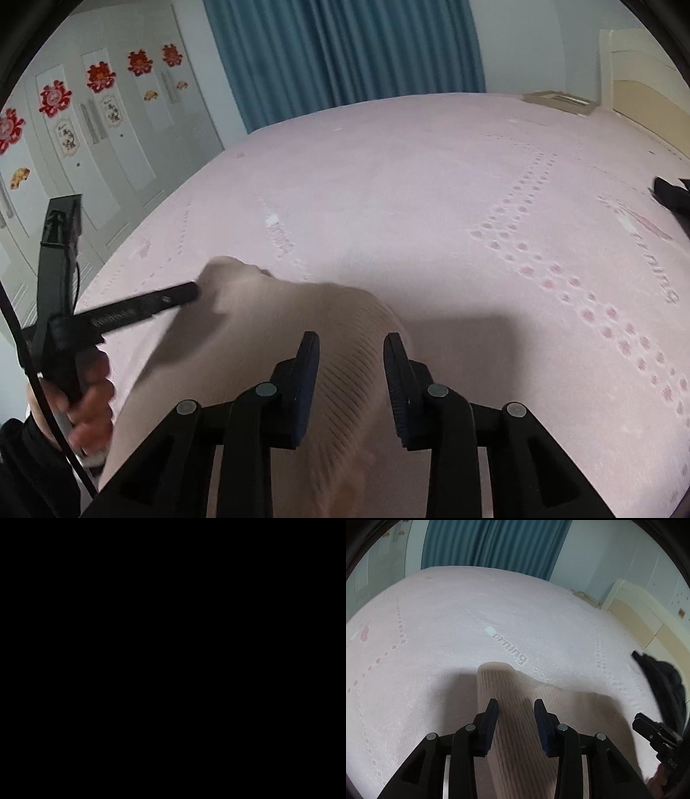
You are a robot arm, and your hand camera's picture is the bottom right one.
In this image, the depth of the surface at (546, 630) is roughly 13.9 in.
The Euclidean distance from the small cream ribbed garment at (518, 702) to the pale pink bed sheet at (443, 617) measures 11.4 in.
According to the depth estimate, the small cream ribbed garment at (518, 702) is 4.8 in from the camera.
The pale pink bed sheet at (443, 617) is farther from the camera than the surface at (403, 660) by 4.1 in.
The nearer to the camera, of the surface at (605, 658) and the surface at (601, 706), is the surface at (601, 706).
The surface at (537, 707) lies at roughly 3.8 in from the camera.
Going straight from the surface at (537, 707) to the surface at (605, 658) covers 15.4 in.
